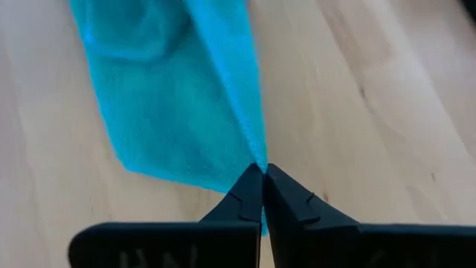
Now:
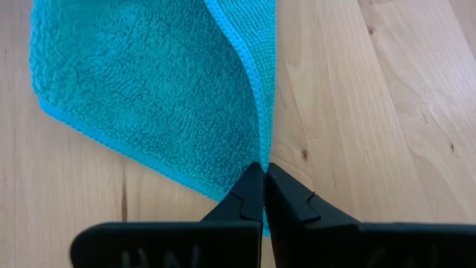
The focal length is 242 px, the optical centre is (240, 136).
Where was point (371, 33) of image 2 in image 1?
[362, 92]
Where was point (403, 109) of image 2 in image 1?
[394, 151]
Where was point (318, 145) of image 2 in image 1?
[335, 188]
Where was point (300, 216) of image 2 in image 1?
on the gripper
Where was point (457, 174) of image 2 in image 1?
[438, 195]
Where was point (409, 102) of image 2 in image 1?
[397, 145]
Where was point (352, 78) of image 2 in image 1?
[353, 132]
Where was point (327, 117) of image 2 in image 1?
[338, 166]
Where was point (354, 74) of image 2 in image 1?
[354, 129]
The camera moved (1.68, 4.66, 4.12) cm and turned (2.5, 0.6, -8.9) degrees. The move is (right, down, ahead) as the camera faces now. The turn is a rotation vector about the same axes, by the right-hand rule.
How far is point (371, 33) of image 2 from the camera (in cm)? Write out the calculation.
In image 1: (362, 92)
Lens distortion: small
With the camera's turn undone = (362, 92) rotated by (-2.5, -0.6, 8.9) degrees = (363, 122)
Shift in y = 122 - 33 = 89 px
Pixels from centre = 122 - 136 = -14 px
Depth = (focal length * move down - pixels from centre * move ahead) / shift = (242 * 4.66 - (-14) * 4.12) / 89 = (1127.72 - (-57.68)) / 89 = 1185.4 / 89 = 13.3 cm
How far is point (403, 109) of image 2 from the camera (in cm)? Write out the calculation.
In image 1: (394, 151)
Lens distortion: small
With the camera's turn undone = (394, 151) rotated by (-2.5, -0.6, 8.9) degrees = (386, 185)
Shift in y = 185 - 109 = 76 px
Pixels from centre = 185 - 136 = 49 px
Depth = (focal length * move down - pixels from centre * move ahead) / shift = (242 * 4.66 - 49 * 4.12) / 76 = (1127.72 - 201.88) / 76 = 925.84 / 76 = 12.2 cm
